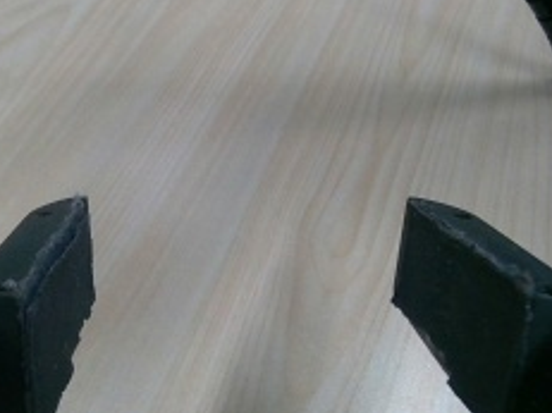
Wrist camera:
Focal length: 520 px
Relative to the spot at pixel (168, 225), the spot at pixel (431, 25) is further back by 8.7 centimetres.
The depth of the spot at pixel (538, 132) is 22.9 centimetres.
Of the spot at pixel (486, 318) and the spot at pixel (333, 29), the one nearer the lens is the spot at pixel (486, 318).
